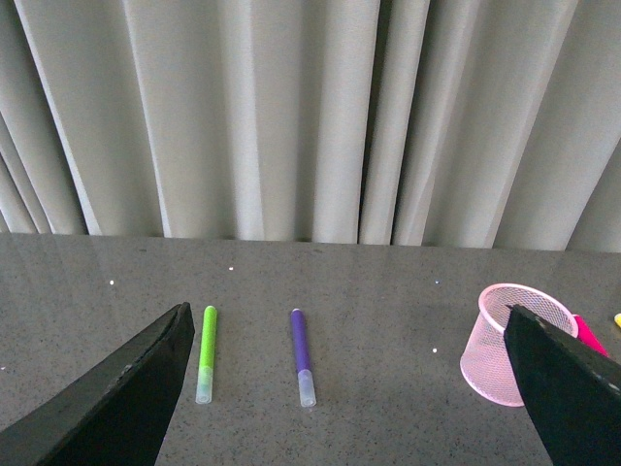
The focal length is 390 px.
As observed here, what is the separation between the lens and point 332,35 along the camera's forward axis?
504mm

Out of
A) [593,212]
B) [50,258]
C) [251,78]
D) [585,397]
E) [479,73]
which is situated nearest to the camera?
[585,397]

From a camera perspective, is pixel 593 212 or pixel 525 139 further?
pixel 593 212

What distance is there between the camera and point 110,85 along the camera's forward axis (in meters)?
0.551

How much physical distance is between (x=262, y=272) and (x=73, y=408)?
528 mm

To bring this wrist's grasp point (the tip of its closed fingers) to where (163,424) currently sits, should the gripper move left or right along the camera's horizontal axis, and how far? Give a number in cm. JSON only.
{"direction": "left", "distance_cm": 4.2}

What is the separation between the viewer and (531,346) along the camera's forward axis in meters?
0.089

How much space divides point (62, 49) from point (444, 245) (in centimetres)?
66.0

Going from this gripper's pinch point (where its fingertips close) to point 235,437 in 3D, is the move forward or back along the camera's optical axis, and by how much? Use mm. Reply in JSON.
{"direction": "forward", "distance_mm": 262}

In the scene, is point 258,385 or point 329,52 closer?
point 258,385

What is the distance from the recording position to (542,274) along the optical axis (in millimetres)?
625

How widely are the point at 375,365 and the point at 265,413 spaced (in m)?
0.138

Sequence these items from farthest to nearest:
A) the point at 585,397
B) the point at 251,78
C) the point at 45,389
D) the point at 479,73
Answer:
the point at 479,73
the point at 251,78
the point at 45,389
the point at 585,397

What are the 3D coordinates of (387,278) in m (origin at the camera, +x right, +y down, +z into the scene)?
(0.118, 0.060, 0.591)

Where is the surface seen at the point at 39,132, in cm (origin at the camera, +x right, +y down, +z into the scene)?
(-39.2, -15.4, 55.4)

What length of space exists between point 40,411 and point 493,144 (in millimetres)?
637

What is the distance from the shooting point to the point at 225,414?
383 mm

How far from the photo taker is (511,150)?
22.48 inches

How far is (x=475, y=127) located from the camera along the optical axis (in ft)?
1.941

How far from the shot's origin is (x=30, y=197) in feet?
2.008

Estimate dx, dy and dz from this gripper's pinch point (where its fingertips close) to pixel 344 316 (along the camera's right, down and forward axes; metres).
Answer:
(0.037, 0.081, 0.413)

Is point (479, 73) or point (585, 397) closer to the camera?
point (585, 397)

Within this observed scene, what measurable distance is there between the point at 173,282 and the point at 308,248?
0.222m

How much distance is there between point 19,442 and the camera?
0.187 ft

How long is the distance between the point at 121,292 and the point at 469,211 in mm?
560

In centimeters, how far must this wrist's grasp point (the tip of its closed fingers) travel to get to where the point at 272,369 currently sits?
35.8

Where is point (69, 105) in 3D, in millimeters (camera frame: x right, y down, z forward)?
(-331, -183, 526)
